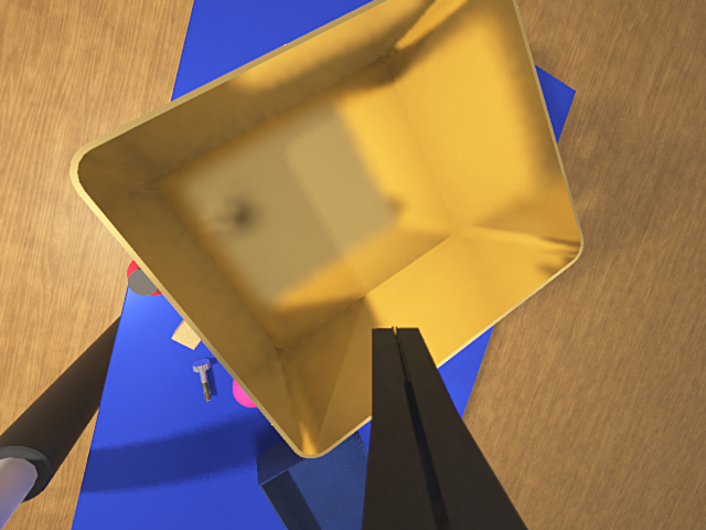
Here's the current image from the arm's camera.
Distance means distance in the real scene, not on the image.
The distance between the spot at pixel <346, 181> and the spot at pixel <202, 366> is 35.6 cm.
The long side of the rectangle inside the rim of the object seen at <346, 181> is 38.3 cm.
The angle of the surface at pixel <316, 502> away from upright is 90 degrees.
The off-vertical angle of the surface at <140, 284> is 90 degrees.
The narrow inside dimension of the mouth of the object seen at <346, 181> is 31.6 cm.
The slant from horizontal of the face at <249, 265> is 0 degrees.
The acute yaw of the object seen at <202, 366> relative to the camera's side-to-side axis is 85 degrees.
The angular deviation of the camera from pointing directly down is 22 degrees.
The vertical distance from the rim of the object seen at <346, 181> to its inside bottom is 24.2 cm.
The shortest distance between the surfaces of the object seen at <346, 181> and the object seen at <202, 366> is 8.4 cm.
